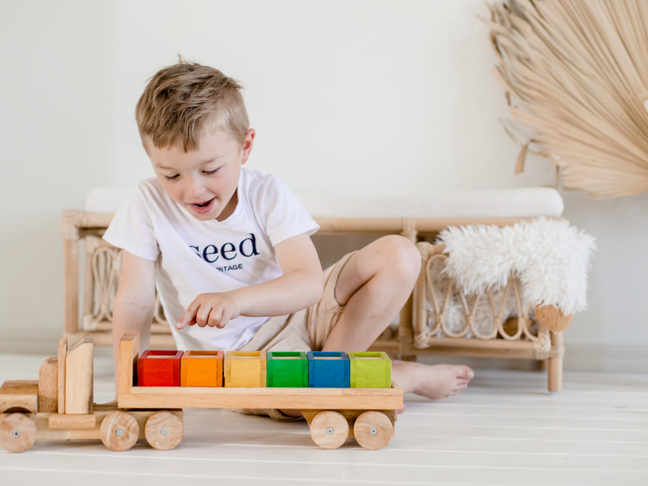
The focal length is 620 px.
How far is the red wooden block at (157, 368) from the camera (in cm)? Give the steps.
Endpoints: (137, 368), (180, 368)
Physical span ≈ 5.1 cm
Apparent span = 180 - 137 = 43 px
Depth = focal length * physical span / apparent span = 620 * 5.1 / 43 = 73.5 cm
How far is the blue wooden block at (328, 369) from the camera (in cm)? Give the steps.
Endpoints: (308, 369), (350, 369)
Physical span ≈ 5.0 cm
Apparent span = 350 - 308 = 42 px
Depth = focal length * physical span / apparent span = 620 * 5.0 / 42 = 73.8 cm
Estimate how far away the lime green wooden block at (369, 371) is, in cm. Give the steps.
Endpoints: (349, 370), (391, 370)
Physical span ≈ 5.0 cm
Apparent span = 391 - 349 = 42 px
Depth = focal length * physical span / apparent span = 620 * 5.0 / 42 = 73.8 cm
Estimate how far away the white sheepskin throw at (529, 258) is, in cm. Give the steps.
Endpoints: (439, 236), (591, 259)
Physical span ≈ 28.5 cm
Apparent span = sqrt((591 - 439)^2 + (259 - 236)^2) = 154 px
Depth = focal length * physical span / apparent span = 620 * 28.5 / 154 = 114.7 cm
